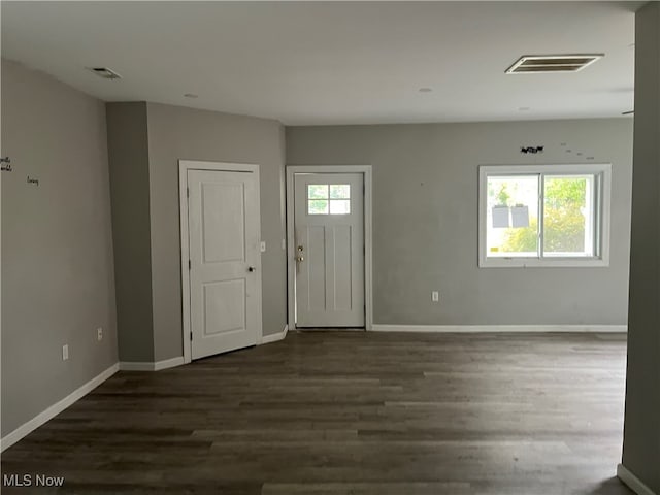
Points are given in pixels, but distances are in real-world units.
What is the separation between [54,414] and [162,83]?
2.61 meters

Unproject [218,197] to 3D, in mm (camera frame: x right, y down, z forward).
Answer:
(-1136, -508, 4828)

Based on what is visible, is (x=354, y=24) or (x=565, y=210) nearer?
(x=354, y=24)

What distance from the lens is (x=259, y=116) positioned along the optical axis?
503 cm

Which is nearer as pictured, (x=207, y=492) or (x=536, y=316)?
(x=207, y=492)

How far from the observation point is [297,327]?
19.5 ft

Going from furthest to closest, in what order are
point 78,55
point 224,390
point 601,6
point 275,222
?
point 275,222 → point 224,390 → point 78,55 → point 601,6

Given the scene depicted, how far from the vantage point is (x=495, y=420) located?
3.32m

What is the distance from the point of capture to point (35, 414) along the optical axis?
3287mm

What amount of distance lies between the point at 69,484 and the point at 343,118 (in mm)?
4115

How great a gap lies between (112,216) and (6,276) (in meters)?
1.43

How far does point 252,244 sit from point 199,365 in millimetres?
1354

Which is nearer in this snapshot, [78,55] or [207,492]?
[207,492]

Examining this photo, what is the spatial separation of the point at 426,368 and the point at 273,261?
2.06m

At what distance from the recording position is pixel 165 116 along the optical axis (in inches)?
174

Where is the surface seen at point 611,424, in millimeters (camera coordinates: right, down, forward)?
(1914, 1205, 3238)

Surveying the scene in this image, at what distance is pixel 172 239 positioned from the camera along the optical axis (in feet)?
14.9

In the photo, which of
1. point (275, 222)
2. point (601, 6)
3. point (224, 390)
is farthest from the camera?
point (275, 222)

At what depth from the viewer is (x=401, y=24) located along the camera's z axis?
260cm

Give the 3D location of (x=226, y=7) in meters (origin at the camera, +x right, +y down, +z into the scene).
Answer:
(-0.52, -1.19, 2.37)

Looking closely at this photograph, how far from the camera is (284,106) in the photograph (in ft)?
15.2

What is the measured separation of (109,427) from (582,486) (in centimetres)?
296

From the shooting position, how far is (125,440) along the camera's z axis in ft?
10.1
